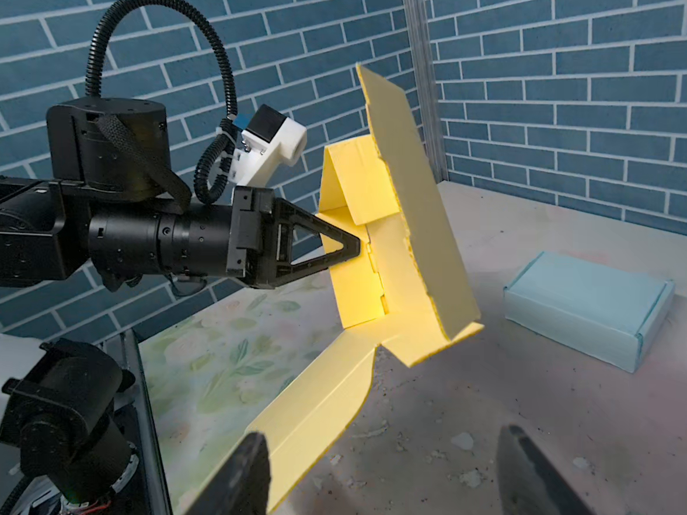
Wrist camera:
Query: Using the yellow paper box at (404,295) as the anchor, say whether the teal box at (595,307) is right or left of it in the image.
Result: right
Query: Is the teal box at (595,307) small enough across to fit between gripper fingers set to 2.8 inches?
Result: no
